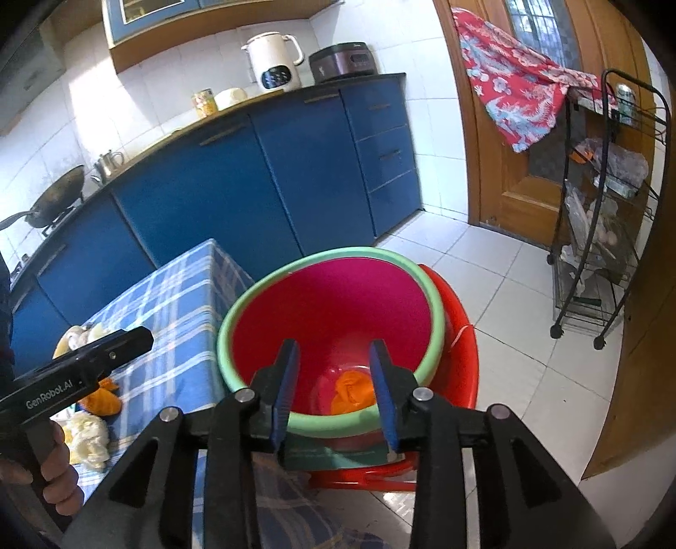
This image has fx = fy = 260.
Give the pixel coordinates of an orange scrap. Don't guess: give "not visible" if it isn't shown.
352,390
Seen from the camera, which is farther off, the point at 205,188 or the point at 470,181?
the point at 470,181
Give the depth of the point at 513,171 relative to the camera. [cm]
about 83.2 cm
